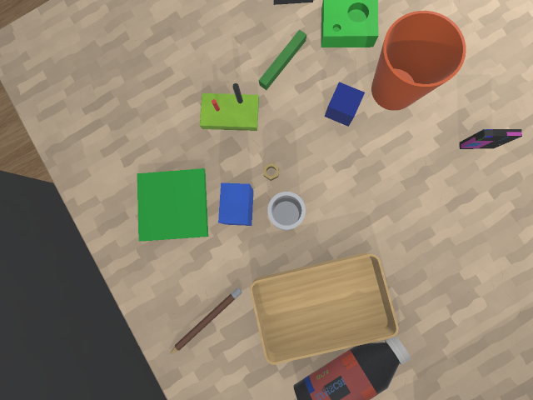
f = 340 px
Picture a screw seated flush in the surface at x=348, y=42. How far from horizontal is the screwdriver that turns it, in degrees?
0°
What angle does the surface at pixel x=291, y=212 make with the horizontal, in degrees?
0°
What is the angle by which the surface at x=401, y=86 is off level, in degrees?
83°
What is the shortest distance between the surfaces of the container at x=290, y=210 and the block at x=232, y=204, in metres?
0.023 metres
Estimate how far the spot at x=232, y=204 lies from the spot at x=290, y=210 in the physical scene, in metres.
0.082 metres
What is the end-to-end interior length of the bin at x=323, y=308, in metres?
0.152 metres
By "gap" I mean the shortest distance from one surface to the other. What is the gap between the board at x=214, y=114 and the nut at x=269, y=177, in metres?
0.051 metres
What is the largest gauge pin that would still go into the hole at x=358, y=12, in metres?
0.028 metres
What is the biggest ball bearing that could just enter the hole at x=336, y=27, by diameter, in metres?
0.011 metres
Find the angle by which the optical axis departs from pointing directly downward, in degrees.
7°
